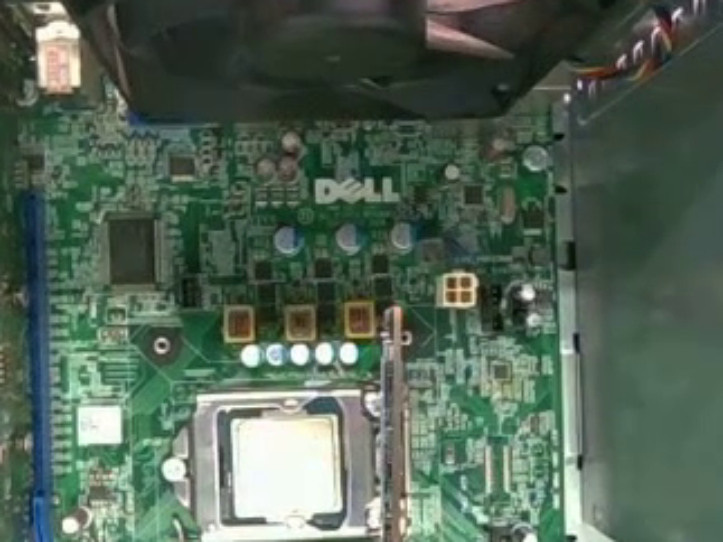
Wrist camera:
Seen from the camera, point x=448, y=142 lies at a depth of 28.5cm.
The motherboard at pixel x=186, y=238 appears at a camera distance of 27.4cm.
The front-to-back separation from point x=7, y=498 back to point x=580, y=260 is 6.1cm.
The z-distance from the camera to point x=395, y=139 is 28.3cm.
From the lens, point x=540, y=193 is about 28.7cm away.
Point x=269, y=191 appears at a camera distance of 27.8cm.
